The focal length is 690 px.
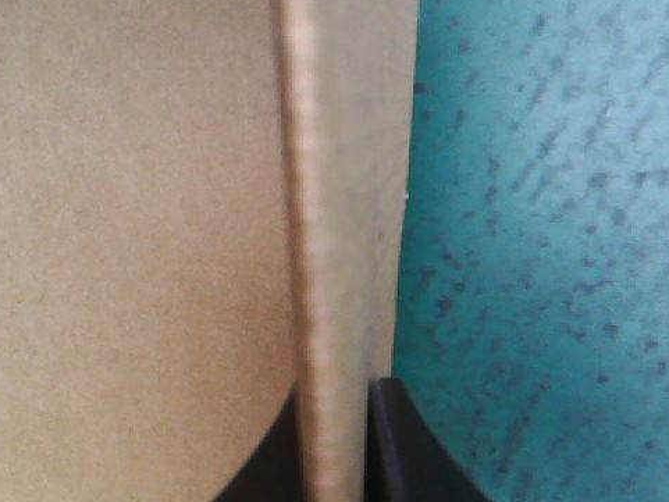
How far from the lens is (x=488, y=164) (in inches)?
6.85

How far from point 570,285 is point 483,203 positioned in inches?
1.15

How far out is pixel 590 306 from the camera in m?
0.167

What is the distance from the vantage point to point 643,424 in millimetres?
164

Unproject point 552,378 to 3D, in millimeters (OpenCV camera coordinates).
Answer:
(54, 31, 169)

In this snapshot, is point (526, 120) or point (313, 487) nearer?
point (313, 487)

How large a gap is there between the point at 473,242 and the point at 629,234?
3.6cm

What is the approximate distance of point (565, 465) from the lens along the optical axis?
0.553 ft

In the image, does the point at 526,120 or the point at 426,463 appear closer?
the point at 426,463

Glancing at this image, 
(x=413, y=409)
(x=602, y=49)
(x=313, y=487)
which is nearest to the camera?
(x=313, y=487)

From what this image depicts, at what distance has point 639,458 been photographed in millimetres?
164

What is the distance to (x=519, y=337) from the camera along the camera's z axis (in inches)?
6.76

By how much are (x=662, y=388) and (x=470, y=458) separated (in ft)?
0.160

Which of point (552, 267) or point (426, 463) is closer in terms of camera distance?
point (426, 463)

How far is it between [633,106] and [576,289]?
46mm

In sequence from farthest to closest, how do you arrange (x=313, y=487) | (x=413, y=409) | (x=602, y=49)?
(x=602, y=49) > (x=413, y=409) > (x=313, y=487)

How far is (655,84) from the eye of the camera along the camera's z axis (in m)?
0.162

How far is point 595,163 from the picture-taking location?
16.6 cm

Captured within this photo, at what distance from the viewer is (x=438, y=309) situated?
178 mm

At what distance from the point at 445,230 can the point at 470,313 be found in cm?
2.2

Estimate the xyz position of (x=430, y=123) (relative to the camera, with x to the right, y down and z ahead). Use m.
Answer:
(0.025, -0.033, 0.178)

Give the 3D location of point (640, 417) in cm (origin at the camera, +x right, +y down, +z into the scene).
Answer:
(7.2, 3.9, 16.4)

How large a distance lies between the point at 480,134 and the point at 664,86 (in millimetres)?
43
